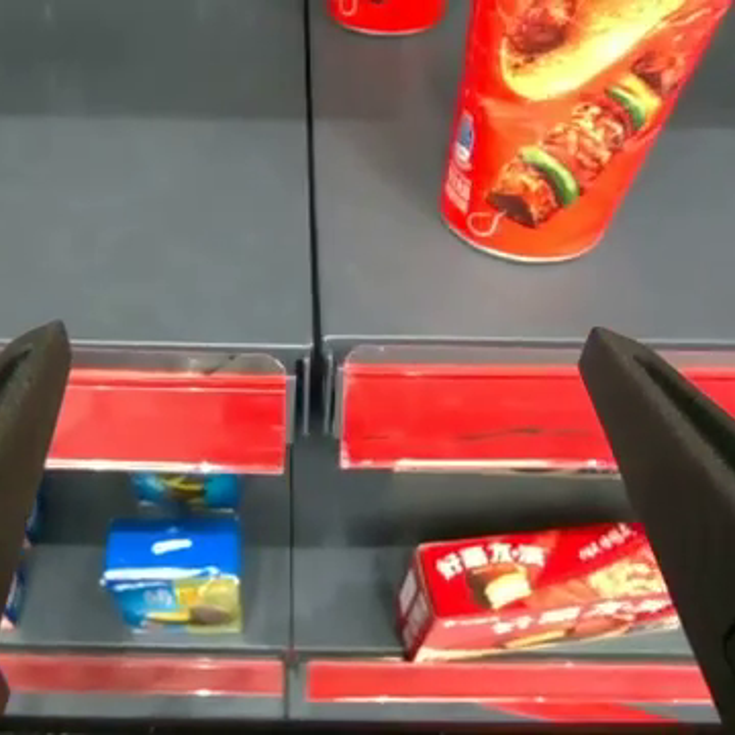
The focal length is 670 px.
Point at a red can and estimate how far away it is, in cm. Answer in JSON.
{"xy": [562, 123], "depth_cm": 20.5}
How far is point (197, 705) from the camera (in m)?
0.57
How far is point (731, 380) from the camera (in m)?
0.22
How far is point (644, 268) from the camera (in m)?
0.24
